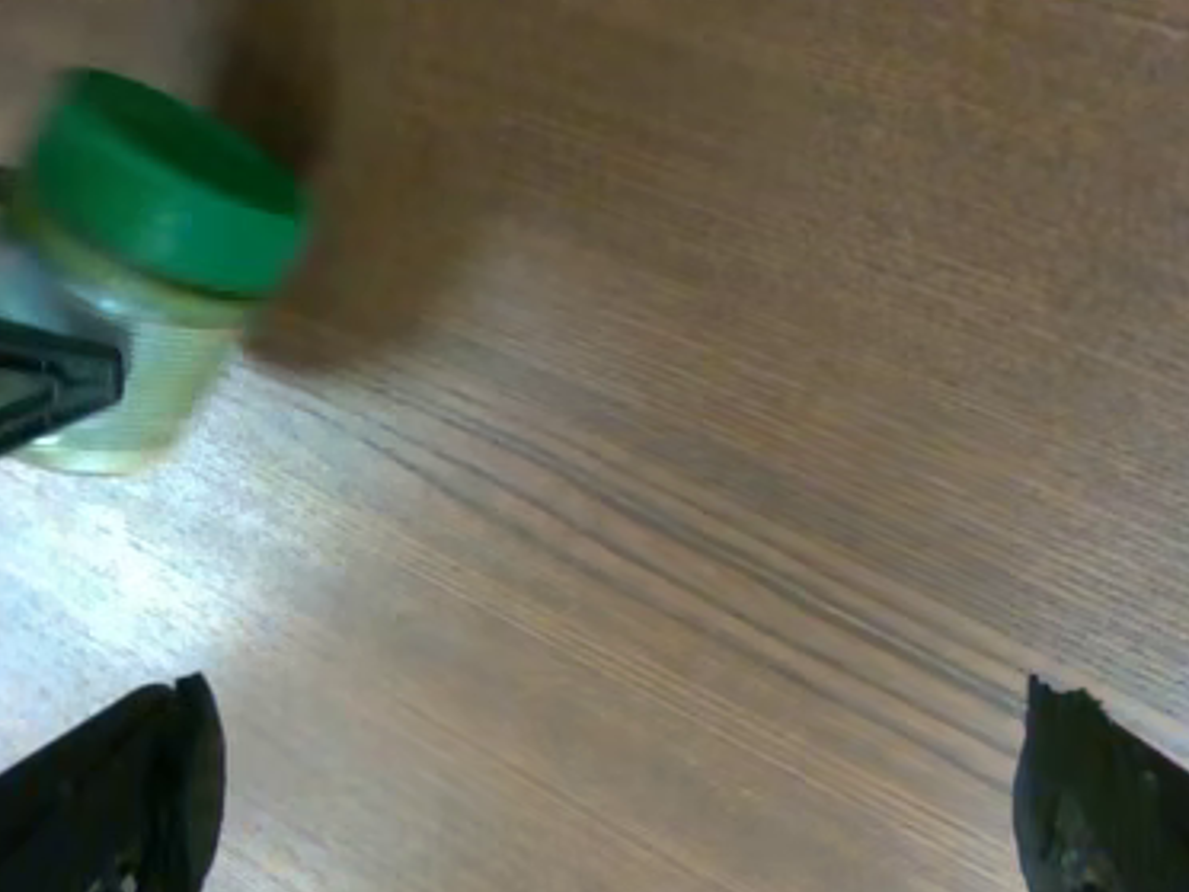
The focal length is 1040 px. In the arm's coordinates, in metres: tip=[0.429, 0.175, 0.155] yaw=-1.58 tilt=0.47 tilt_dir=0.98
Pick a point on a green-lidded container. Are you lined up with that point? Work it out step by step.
Green-lidded container: at (135, 250)
Where the gripper would land: (868, 411)
Gap right in the image ≈ -0.149 m
Gap up in the image ≈ 0.037 m
Image right, in the arm's axes = (cos(yaw), sin(yaw)) = (cos(-1.58), sin(-1.58)) = (-0.009, -1.000)
Image up, in the arm's axes = (-sin(yaw), cos(yaw)) = (1.000, -0.009)
Move = gap right * image right + gap up * image up = -0.149 * (-0.009, -1.000) + 0.037 * (1.000, -0.009) = (0.038, 0.149) m
Goal = tip + move = (0.429, 0.175) + (0.038, 0.149) = (0.467, 0.324) m
Distance to move = sqrt(0.038^2 + 0.149^2) = 0.154 m
Lined up (within 0.02 m)? 0.154 >= 0.02, so no
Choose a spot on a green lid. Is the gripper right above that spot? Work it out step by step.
Green lid: at (148, 180)
Where the gripper would land: (868, 411)
Gap right in the image ≈ -0.144 m
Gap up in the image ≈ 0.053 m
Image right, in the arm's axes = (cos(yaw), sin(yaw)) = (cos(-1.58), sin(-1.58)) = (-0.009, -1.000)
Image up, in the arm's axes = (-sin(yaw), cos(yaw)) = (1.000, -0.009)
Move = gap right * image right + gap up * image up = -0.144 * (-0.009, -1.000) + 0.053 * (1.000, -0.009) = (0.054, 0.144) m
Goal = tip + move = (0.429, 0.175) + (0.054, 0.144) = (0.483, 0.319) m
Distance to move = sqrt(0.054^2 + 0.144^2) = 0.154 m
Lined up (within 0.02 m)? 0.154 >= 0.02, so no
